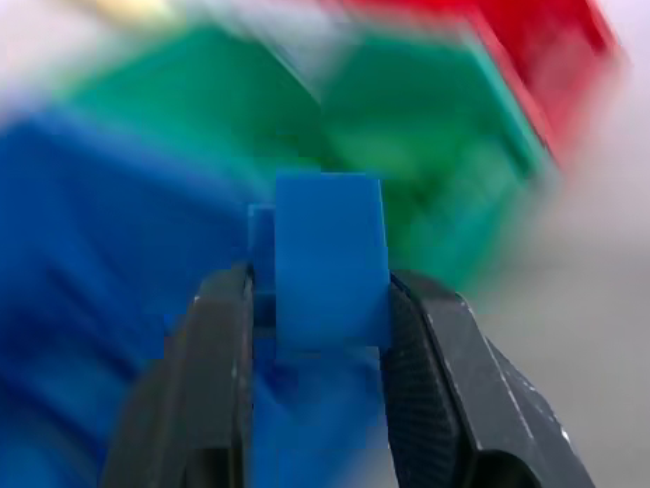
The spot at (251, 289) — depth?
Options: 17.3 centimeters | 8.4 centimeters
8.4 centimeters
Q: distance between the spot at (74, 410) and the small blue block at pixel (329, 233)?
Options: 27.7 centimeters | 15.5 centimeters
15.5 centimeters
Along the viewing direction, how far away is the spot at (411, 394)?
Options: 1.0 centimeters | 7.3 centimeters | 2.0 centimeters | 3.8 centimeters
7.3 centimeters
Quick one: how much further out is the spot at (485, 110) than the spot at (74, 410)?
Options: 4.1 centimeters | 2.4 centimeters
4.1 centimeters
